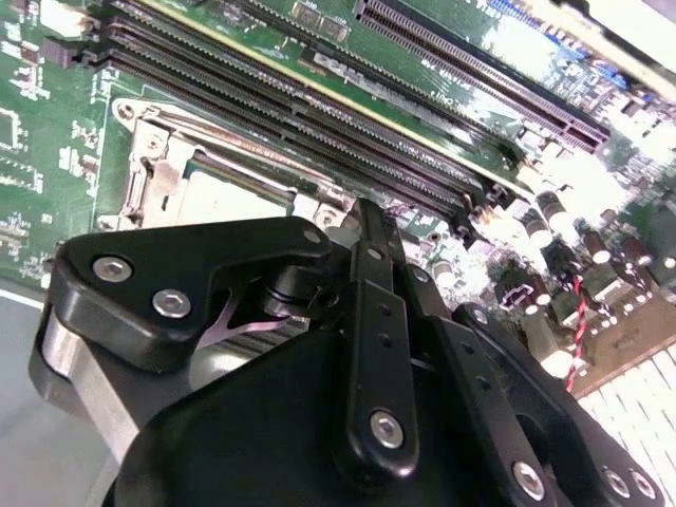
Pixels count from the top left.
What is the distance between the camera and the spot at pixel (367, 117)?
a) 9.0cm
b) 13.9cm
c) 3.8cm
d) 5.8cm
b
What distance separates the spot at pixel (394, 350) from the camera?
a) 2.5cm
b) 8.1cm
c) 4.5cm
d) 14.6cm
b
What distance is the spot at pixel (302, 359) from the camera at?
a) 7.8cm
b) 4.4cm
a
